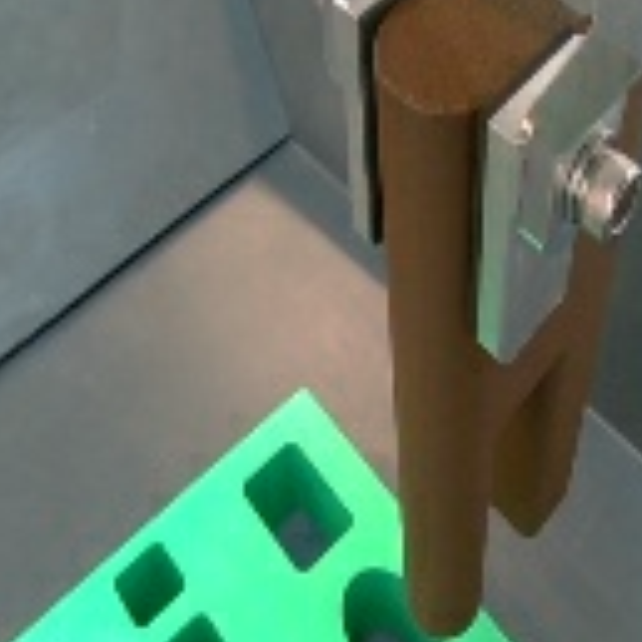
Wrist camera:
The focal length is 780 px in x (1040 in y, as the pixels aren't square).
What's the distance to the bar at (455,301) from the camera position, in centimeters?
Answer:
14.1
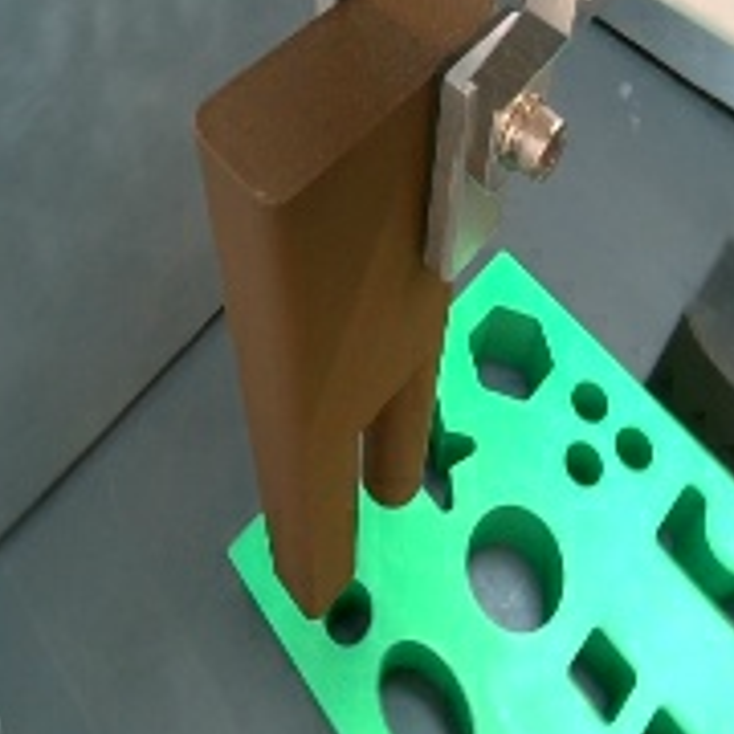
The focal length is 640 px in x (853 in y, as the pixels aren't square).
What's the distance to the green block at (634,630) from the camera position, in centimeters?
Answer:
33.4
